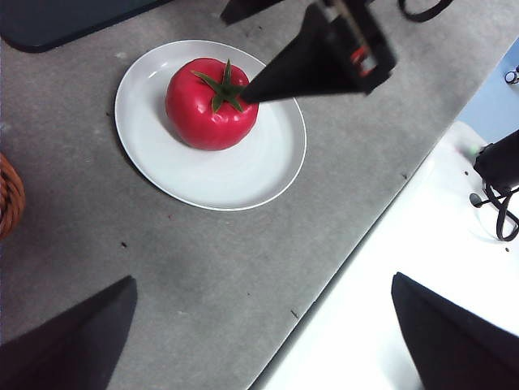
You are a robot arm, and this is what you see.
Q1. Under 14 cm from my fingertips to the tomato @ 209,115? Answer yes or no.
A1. no

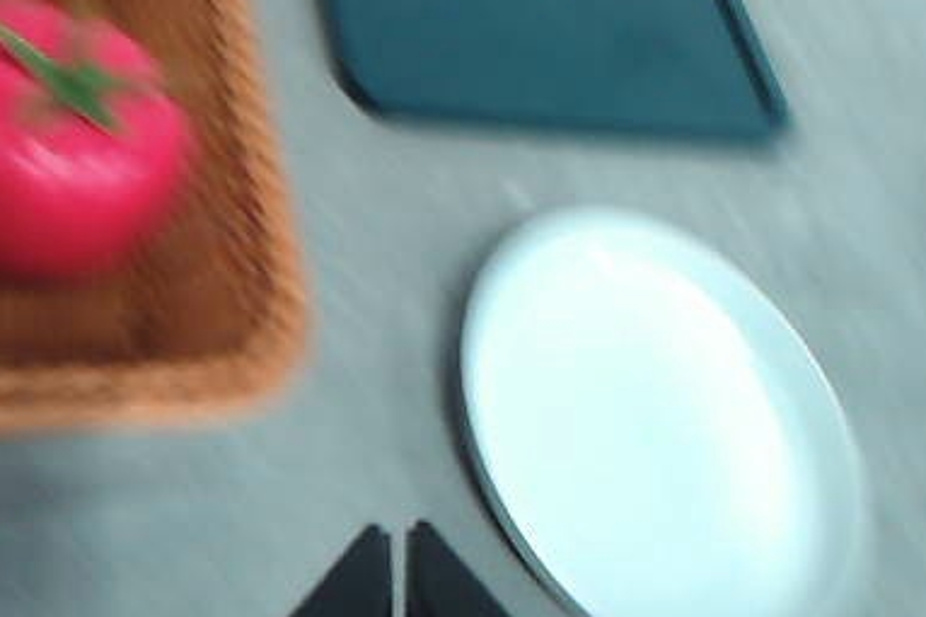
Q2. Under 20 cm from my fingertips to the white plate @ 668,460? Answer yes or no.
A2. no

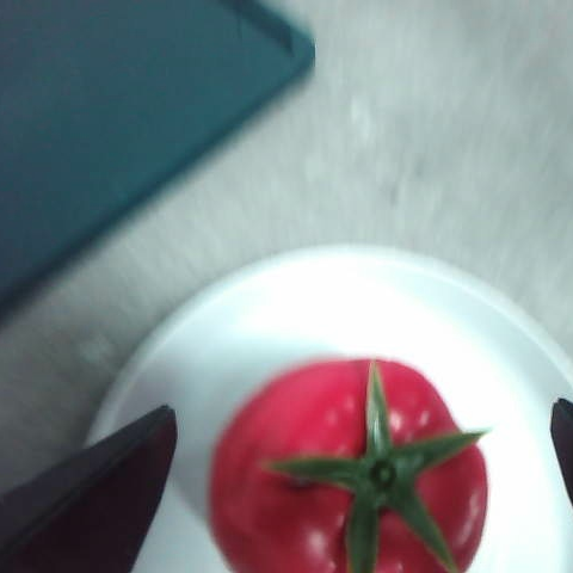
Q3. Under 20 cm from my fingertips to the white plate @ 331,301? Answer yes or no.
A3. yes

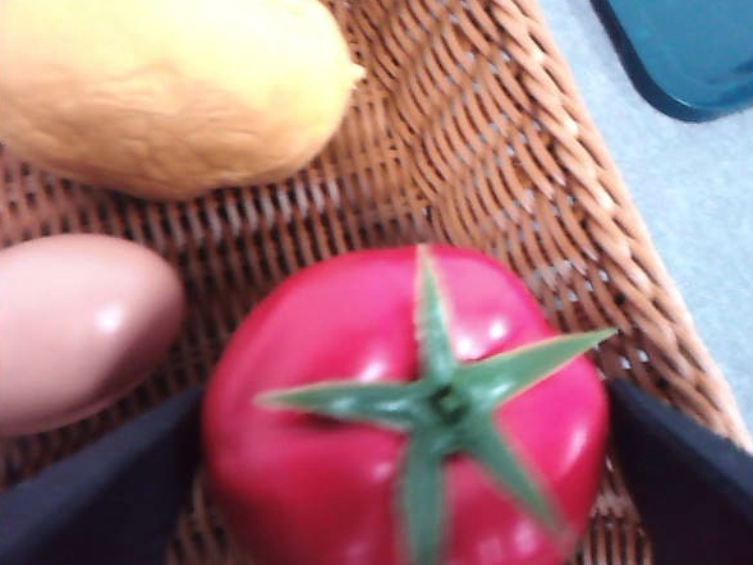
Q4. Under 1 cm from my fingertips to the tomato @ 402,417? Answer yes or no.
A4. no

